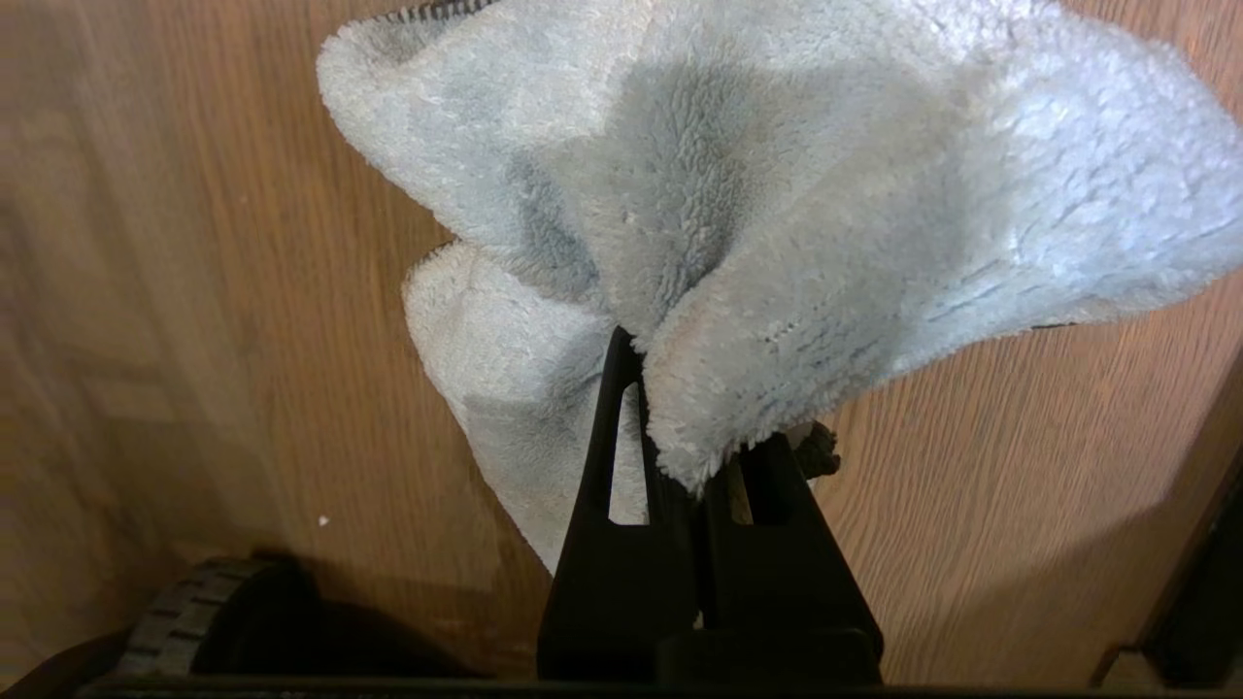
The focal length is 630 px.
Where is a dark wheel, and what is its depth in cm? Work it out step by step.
Pixel: (230, 622)
Endpoints: (142, 616), (318, 616)
Size in the image = 318 - 142 = 176 px
Real size ≈ 12.3 cm
Depth = focal length · real size / size in the image = 630 · 12.3 / 176 = 44.0 cm
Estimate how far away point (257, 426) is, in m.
0.453
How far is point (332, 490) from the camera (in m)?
0.470
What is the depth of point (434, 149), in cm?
12.0
